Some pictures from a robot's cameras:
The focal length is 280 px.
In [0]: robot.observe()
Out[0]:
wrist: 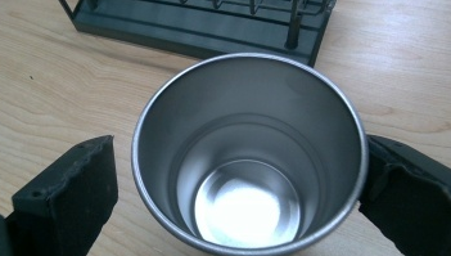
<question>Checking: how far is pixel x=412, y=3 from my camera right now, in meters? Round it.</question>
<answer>0.25 m</answer>
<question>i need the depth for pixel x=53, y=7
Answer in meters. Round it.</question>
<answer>0.30 m</answer>
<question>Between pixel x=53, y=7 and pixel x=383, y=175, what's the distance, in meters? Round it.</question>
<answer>0.36 m</answer>
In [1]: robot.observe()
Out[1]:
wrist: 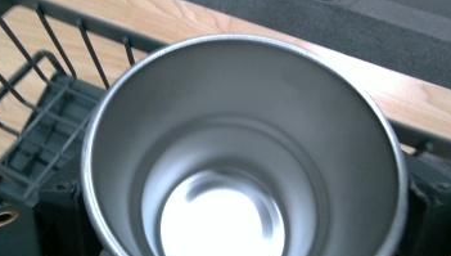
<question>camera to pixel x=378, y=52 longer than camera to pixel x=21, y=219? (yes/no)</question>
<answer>Yes</answer>
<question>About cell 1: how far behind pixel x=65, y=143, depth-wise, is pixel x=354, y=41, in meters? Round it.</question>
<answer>1.08 m</answer>
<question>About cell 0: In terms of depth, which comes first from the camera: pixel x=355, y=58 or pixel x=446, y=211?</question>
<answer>Pixel x=446, y=211</answer>
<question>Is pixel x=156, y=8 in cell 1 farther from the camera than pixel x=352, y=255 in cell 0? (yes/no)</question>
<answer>Yes</answer>
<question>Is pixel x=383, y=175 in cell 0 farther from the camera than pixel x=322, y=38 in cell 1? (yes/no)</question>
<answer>No</answer>
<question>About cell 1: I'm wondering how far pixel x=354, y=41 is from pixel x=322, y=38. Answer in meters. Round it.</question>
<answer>0.14 m</answer>
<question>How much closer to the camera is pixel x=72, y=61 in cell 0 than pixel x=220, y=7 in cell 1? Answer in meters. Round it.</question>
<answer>1.06 m</answer>
